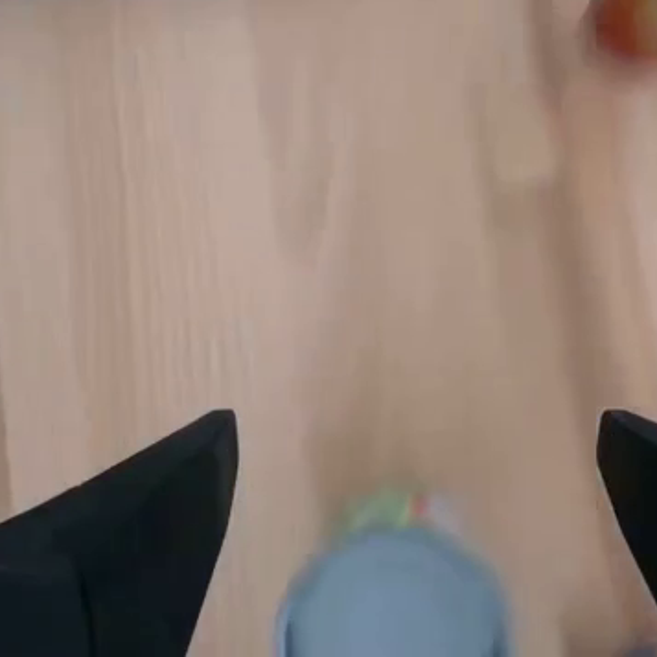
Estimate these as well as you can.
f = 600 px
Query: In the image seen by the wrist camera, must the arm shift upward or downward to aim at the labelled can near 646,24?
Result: Up
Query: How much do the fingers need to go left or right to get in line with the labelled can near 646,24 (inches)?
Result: Right by 5.5 inches
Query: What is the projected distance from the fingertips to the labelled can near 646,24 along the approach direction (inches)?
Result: 10.6 inches
